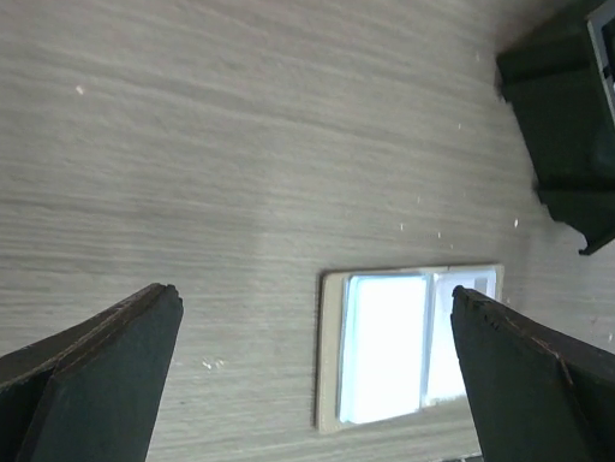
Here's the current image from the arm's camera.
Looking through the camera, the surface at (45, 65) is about 0.216 m away.
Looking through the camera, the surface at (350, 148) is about 0.291 m away.
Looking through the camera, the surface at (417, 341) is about 0.318 m away.
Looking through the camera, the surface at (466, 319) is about 0.131 m away.
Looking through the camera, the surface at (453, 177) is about 0.330 m away.
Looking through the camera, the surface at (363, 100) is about 0.292 m away.
